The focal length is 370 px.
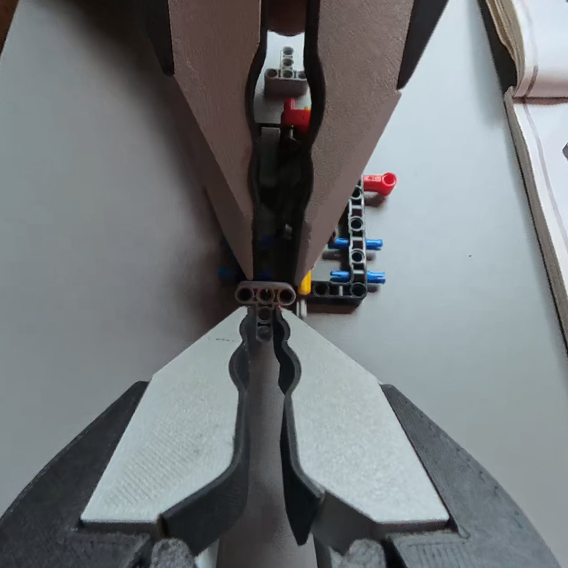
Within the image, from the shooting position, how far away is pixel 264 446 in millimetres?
138

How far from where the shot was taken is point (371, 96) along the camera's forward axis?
0.117m

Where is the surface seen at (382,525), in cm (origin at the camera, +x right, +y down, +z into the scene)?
(1.7, 4.1, 5.8)

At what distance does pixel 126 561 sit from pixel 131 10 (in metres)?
0.281

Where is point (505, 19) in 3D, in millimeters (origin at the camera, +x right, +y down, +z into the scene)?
(118, -137, 237)

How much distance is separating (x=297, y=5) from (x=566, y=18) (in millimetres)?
168

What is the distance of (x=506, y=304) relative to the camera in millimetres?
173

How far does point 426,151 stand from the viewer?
0.209 m

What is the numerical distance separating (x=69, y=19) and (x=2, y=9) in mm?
897

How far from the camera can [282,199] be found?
173 millimetres

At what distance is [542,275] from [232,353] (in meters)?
0.156

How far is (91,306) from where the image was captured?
0.522 feet

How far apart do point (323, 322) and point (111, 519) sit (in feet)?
0.390

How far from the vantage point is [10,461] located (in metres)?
0.128

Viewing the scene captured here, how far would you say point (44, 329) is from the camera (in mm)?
153

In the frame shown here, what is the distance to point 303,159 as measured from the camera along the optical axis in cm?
12.7

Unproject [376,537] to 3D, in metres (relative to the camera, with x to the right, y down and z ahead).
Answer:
(0.016, 0.043, 0.057)
